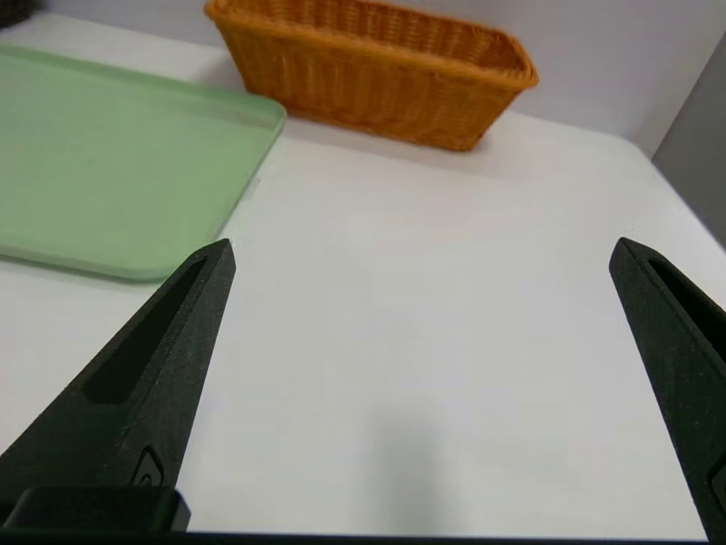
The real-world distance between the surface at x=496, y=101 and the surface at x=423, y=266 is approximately 0.187 metres.
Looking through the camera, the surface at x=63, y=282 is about 0.258 metres away.
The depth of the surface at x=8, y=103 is 0.394 metres.
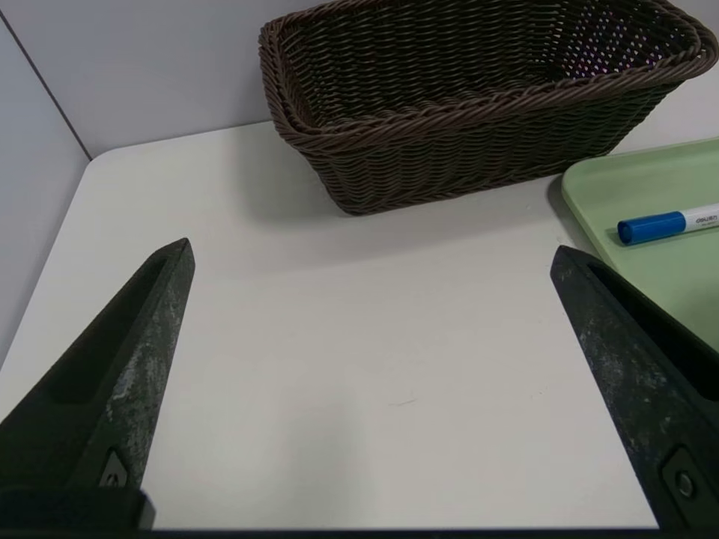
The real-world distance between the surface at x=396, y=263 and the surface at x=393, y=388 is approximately 0.100 metres.
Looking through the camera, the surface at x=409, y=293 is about 0.335 metres away.
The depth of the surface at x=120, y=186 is 0.460 metres.
